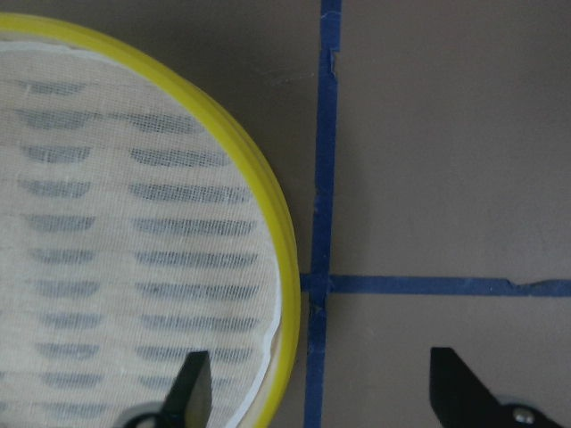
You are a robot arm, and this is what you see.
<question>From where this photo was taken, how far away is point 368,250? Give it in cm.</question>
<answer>approximately 21.9 cm</answer>
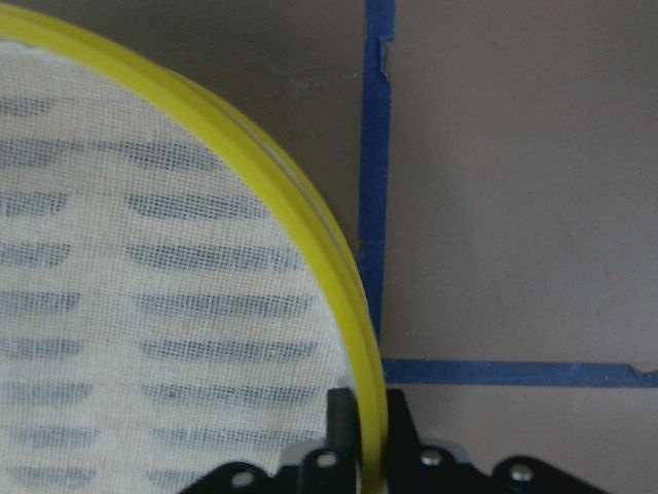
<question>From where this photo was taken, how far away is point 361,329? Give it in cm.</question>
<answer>approximately 11.5 cm</answer>
